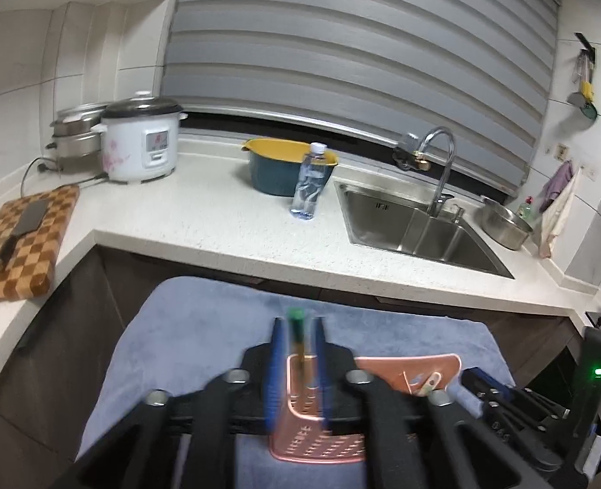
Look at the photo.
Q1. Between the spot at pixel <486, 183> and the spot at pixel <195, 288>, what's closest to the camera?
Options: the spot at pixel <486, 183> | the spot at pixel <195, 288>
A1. the spot at pixel <195, 288>

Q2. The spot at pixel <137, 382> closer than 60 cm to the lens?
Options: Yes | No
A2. Yes

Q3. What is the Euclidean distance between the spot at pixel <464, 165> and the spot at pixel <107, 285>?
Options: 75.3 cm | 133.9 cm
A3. 133.9 cm

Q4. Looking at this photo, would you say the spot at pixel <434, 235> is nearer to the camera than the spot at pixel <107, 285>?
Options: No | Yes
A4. No

